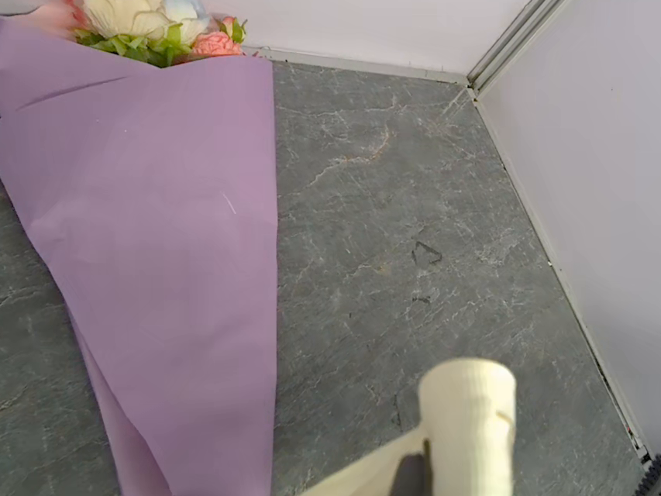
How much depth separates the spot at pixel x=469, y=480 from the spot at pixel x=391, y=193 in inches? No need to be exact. 24
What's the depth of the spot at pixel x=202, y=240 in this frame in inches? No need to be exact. 21
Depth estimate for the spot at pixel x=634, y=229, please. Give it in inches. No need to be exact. 29
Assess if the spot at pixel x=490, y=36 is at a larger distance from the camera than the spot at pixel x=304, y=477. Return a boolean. True
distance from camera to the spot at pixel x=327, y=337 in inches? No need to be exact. 22
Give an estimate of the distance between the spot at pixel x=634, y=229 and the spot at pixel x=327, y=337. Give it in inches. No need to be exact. 20
